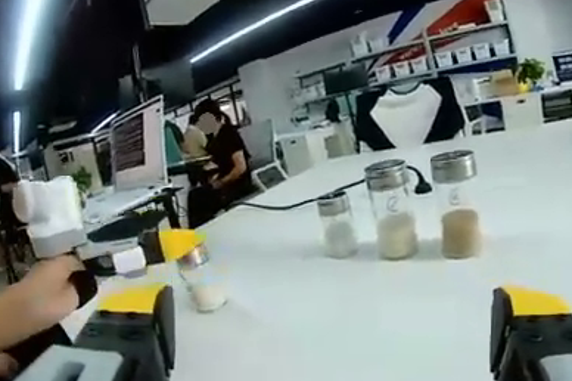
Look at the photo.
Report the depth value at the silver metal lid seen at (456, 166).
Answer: roughly 32.2 cm
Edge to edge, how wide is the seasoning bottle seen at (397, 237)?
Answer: roughly 4.6 cm
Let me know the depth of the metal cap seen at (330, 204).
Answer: roughly 41.4 cm
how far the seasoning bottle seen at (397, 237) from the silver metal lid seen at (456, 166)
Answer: roughly 11.8 cm
